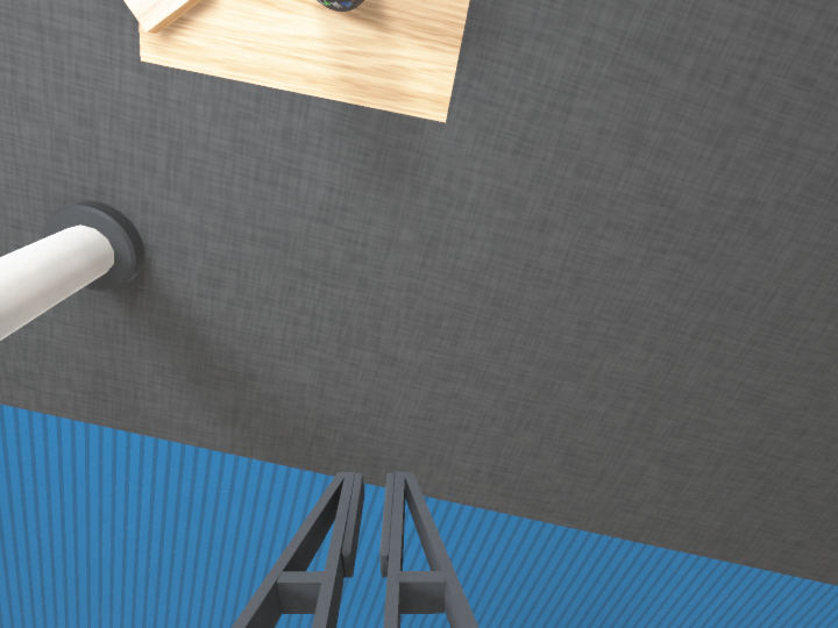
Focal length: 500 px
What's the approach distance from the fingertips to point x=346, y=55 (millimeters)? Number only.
409
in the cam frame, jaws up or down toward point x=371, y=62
up
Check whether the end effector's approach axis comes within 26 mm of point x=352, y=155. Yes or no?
no
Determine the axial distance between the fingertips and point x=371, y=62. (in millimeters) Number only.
409
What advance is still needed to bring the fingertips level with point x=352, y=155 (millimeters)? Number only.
412
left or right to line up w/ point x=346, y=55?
left
